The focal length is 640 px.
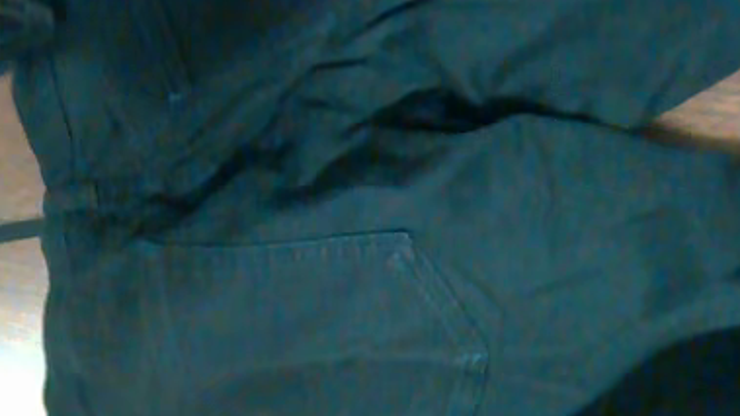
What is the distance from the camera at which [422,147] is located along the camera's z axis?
1.028 ft

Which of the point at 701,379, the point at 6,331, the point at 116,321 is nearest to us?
the point at 701,379

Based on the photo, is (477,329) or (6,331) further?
(6,331)

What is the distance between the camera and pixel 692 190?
293mm

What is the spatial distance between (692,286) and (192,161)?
249 mm

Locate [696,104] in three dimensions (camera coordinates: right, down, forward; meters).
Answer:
(0.152, -0.048, 0.312)

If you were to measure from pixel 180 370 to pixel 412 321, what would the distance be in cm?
12.5

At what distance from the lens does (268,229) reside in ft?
1.038

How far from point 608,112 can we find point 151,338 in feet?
0.836

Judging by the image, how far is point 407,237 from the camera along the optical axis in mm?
309

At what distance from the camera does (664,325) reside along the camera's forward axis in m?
0.292

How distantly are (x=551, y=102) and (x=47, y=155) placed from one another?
0.917ft

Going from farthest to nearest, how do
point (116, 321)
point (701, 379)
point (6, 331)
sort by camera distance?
point (6, 331)
point (116, 321)
point (701, 379)

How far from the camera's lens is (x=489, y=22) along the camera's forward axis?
31.1 cm

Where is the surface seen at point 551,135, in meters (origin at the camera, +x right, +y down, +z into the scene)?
(0.083, -0.033, 0.302)

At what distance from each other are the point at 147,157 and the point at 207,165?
36 millimetres

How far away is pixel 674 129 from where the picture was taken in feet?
1.028

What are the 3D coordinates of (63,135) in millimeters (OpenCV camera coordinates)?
(-178, -42, 353)

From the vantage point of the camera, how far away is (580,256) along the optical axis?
11.69 inches

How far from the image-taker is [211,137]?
336mm

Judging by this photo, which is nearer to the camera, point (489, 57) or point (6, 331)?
point (489, 57)

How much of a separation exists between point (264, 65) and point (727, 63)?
0.709ft
